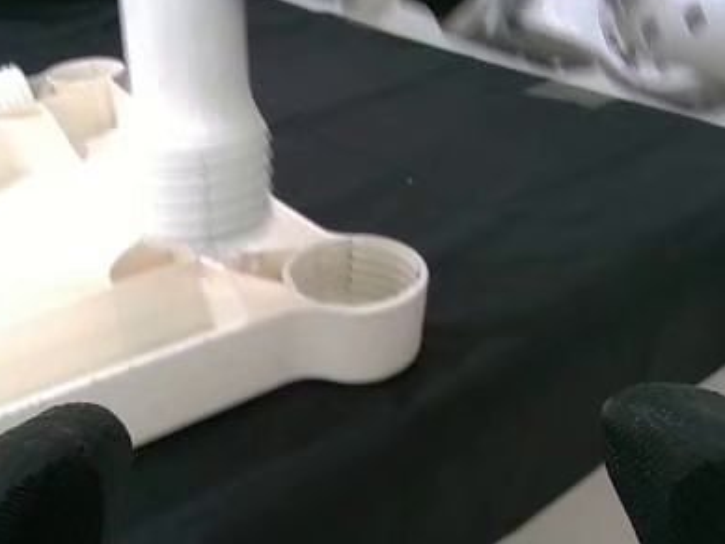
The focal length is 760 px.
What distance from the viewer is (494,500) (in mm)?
324

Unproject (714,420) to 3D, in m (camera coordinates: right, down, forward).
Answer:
(0.039, 0.017, 0.085)

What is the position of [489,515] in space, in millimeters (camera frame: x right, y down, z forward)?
(55, 107, 323)

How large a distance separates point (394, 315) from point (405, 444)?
0.048 m

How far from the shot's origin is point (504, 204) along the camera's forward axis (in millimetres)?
414

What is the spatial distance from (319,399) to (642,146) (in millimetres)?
304

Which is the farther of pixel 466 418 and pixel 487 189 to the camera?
pixel 487 189

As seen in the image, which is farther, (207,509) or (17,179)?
(17,179)

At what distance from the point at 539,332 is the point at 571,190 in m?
0.129

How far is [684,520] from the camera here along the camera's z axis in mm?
81

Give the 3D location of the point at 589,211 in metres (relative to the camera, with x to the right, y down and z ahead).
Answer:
(0.119, -0.031, 0.409)

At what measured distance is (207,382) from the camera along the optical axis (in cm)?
25.7

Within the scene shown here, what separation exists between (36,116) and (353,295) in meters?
0.241

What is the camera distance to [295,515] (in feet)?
0.811

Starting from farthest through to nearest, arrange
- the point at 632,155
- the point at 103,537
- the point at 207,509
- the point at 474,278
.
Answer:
1. the point at 632,155
2. the point at 474,278
3. the point at 207,509
4. the point at 103,537

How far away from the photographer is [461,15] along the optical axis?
0.780 feet

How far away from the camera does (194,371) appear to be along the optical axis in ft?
0.831

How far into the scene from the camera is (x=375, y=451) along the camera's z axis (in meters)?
0.270

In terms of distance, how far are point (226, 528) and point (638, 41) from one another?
19.2cm

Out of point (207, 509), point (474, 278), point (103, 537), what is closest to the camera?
point (103, 537)

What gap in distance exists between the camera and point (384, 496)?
275mm

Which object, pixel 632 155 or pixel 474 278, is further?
pixel 632 155

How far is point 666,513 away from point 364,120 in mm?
458
